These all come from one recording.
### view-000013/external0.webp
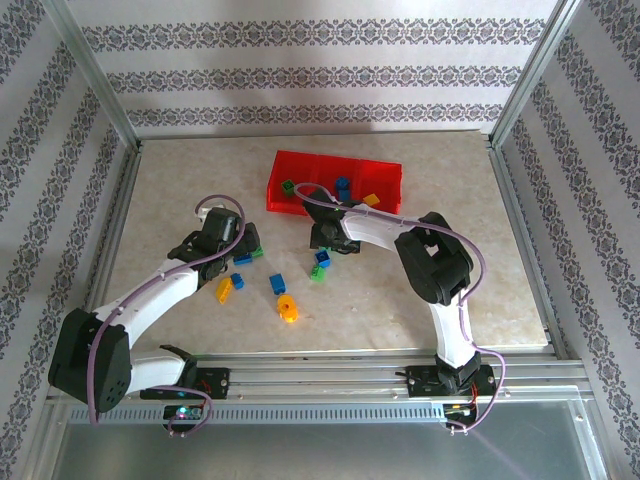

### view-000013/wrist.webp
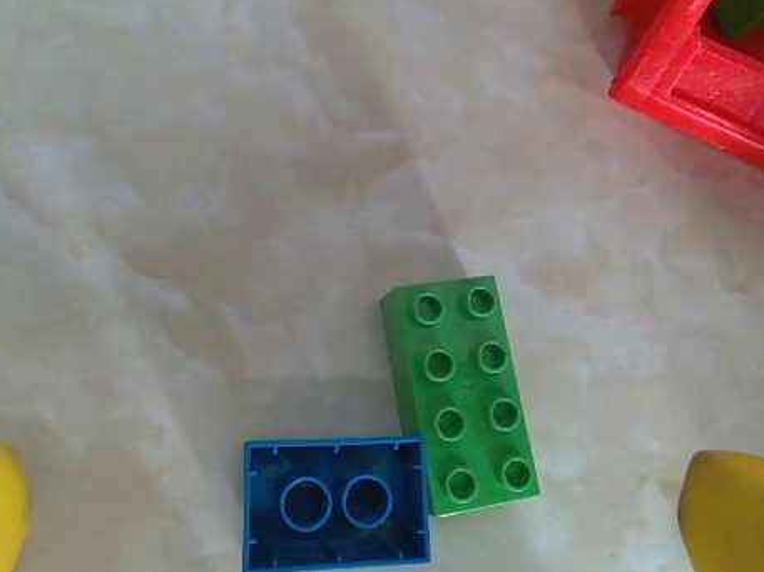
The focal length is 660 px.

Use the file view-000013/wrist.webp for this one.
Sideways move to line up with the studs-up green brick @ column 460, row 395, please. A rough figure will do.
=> 1 inch right
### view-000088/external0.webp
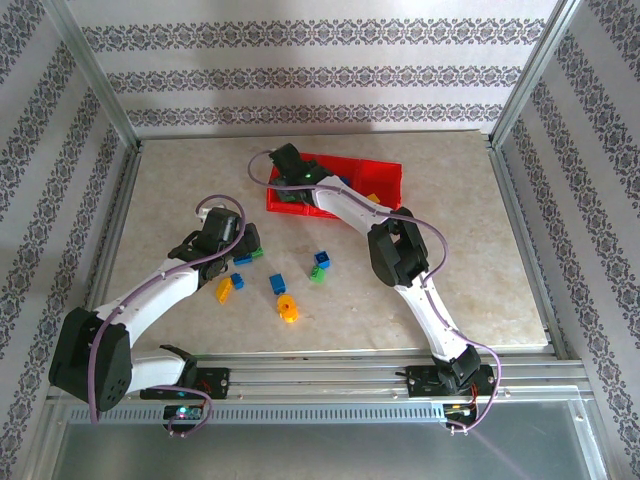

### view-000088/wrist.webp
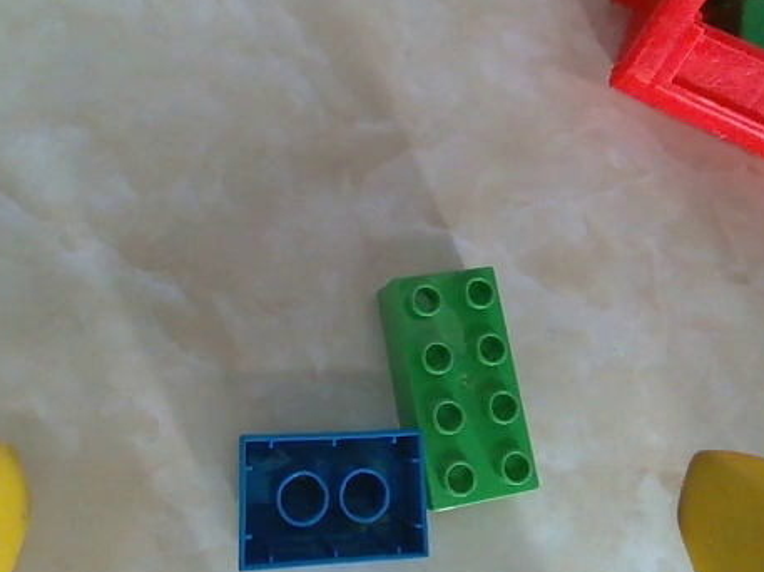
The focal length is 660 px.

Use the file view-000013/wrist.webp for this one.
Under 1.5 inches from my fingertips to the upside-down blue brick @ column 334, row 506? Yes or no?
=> no
